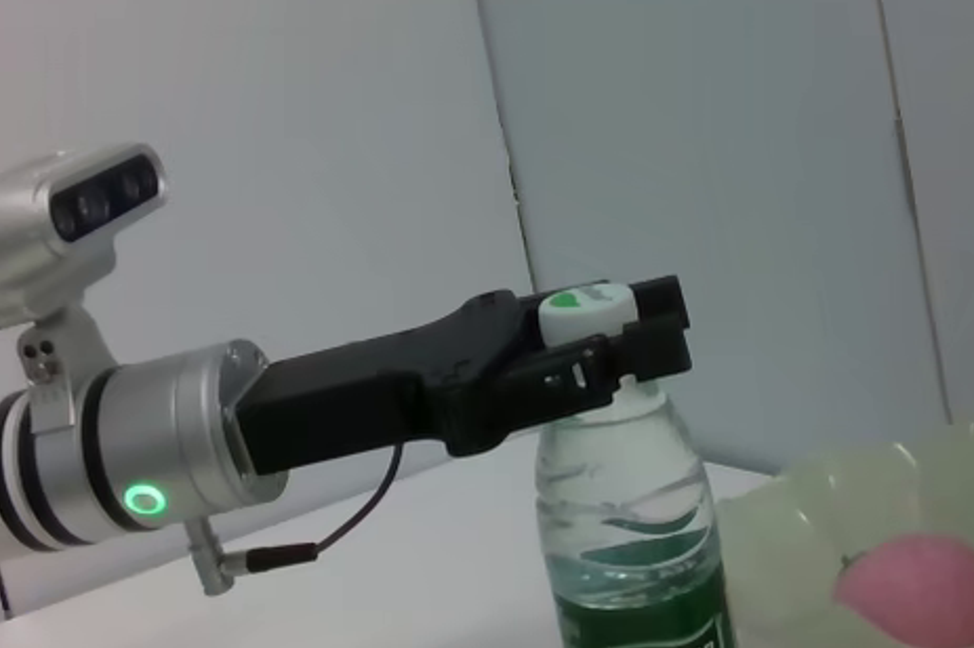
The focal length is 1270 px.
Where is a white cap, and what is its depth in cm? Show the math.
Pixel: (573, 314)
Edges: (538, 321), (636, 304)
Apparent size = sqrt((636 - 538)^2 + (321 - 304)^2) = 99 px
Actual size: about 3.3 cm
Distance from the camera = focal length * actual size / apparent size = 1270 * 3.3 / 99 = 42.3 cm
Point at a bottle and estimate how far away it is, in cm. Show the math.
Pixel: (623, 493)
Edges: (552, 582), (718, 554)
Apparent size = sqrt((718 - 552)^2 + (582 - 554)^2) = 168 px
Actual size: about 5.7 cm
Distance from the camera = focal length * actual size / apparent size = 1270 * 5.7 / 168 = 43.1 cm
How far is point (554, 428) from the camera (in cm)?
43.5
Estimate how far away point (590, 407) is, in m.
0.42
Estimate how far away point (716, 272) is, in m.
0.78
